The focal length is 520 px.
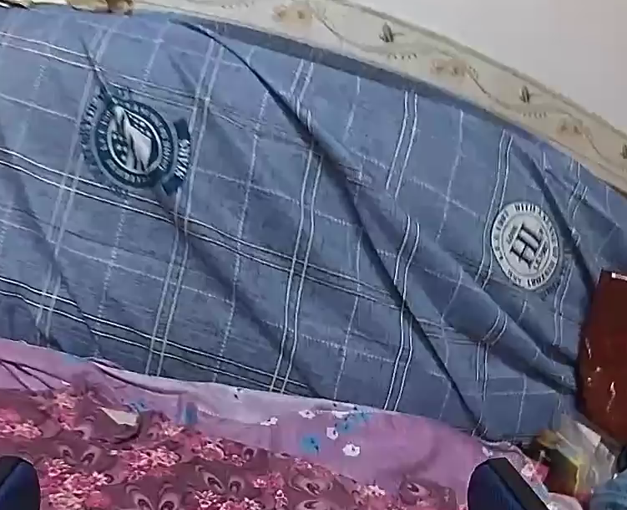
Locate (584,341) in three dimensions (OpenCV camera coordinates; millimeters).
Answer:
(413, 118, 695)

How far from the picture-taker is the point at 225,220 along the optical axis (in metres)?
0.59

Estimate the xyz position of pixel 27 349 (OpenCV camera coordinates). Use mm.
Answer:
(-327, 104, 521)

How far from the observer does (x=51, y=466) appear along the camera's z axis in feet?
1.28

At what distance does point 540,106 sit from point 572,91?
0.299 feet

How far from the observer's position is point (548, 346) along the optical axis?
676mm

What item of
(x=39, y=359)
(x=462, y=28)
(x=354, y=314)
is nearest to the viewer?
(x=39, y=359)

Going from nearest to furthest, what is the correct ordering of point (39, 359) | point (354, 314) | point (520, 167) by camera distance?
1. point (39, 359)
2. point (354, 314)
3. point (520, 167)

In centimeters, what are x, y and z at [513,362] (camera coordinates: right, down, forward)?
(28.3, 14.2, 67.0)

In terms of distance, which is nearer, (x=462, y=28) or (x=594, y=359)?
(x=594, y=359)

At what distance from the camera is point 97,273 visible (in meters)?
0.55

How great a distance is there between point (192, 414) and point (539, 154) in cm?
60.6

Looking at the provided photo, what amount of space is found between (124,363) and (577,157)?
915 mm

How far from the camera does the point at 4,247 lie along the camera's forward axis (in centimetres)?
52.4

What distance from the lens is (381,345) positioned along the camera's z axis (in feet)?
2.04

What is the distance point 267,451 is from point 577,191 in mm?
578

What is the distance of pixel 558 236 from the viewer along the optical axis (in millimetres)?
702

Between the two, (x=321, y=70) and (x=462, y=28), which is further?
(x=462, y=28)

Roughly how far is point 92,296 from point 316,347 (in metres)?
0.27

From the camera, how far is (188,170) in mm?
580

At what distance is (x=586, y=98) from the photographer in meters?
0.92

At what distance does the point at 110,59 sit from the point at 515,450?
730 mm

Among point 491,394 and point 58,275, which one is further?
point 491,394
